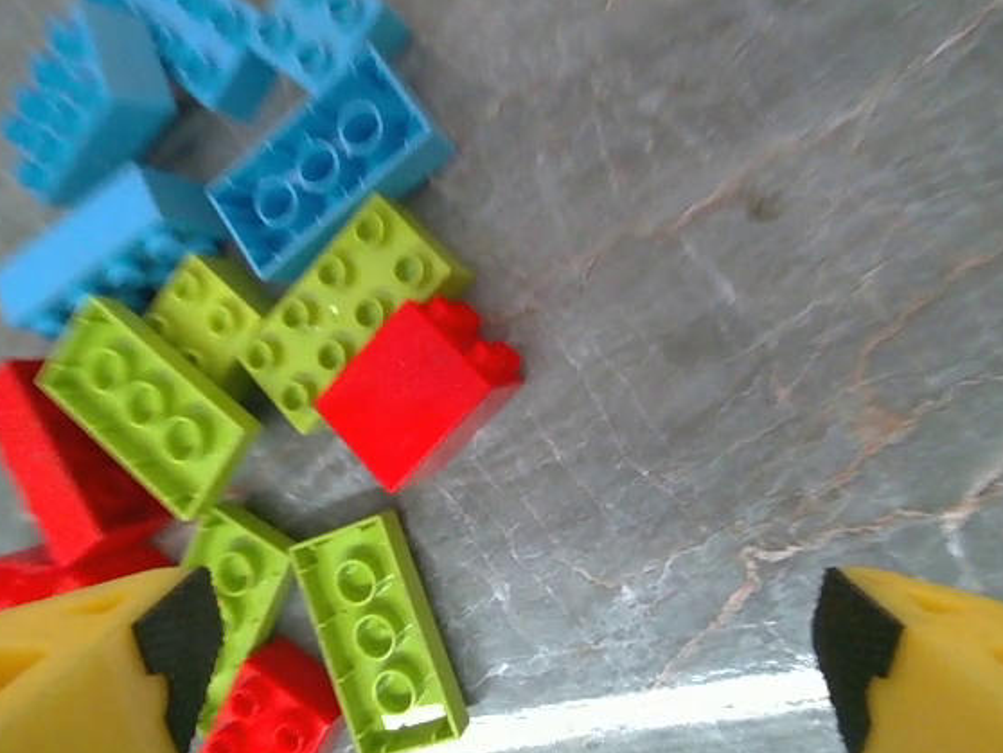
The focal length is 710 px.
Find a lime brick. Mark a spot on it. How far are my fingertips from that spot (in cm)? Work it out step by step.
Where the fingertips would meet: at (515, 599), depth ≈ 9.3 cm
Lime brick: at (376, 629), depth ≈ 20.1 cm
Forward = object depth - fingertip depth = 20.1 - 9.3 = 10.8 cm
Right of the fingertips ≈ -3.9 cm
Down from the fingertips ≈ 4.9 cm
Total distance = sqrt(forward^2 + right^2 + down^2) = sqrt(10.8^2 + (-3.9)^2 + 4.9^2) = 12.5 cm
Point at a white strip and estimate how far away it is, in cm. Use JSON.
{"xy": [649, 710], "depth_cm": 18.7}
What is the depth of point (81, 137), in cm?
20.2
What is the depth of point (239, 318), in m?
0.201
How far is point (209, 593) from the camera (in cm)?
9.2
